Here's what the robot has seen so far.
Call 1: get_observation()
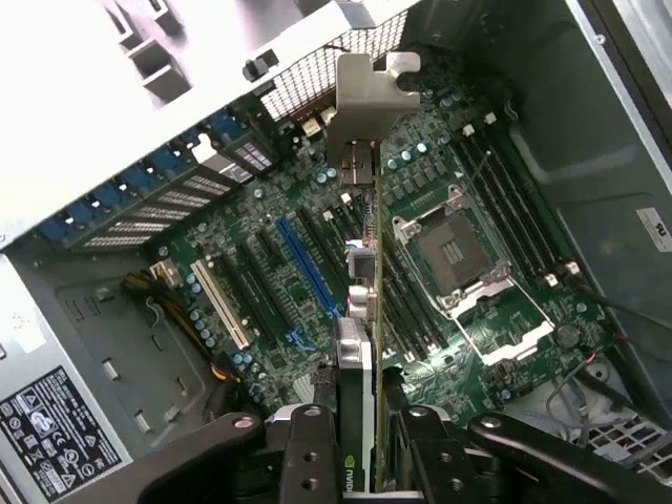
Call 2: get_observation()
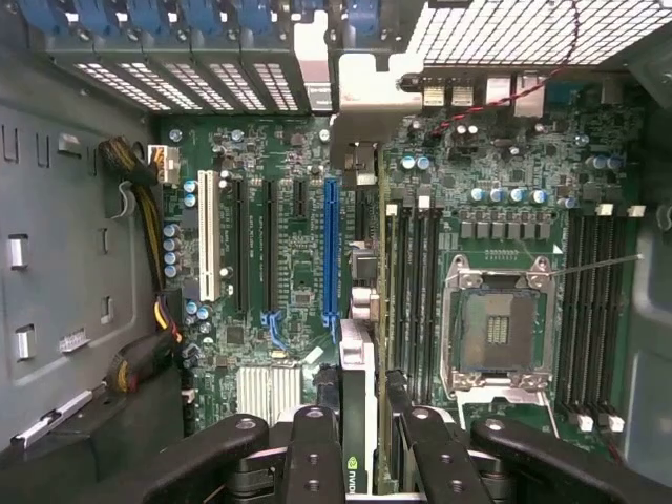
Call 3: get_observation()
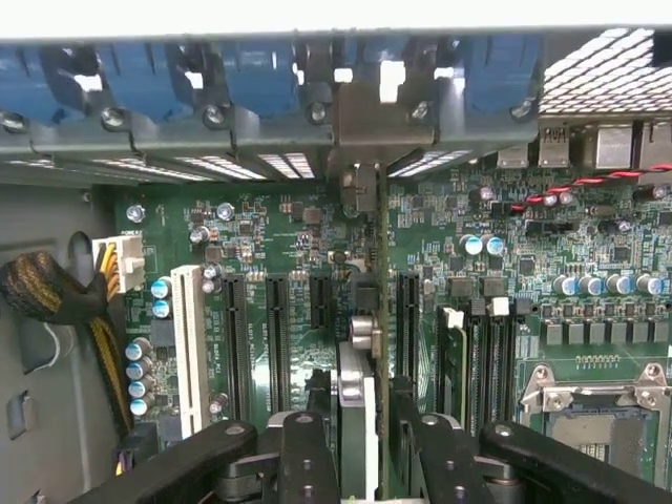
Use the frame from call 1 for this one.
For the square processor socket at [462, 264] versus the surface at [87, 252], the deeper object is the square processor socket at [462, 264].
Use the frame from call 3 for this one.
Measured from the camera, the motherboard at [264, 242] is 19.4 centimetres away.
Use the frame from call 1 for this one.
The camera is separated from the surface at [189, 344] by 36.1 centimetres.
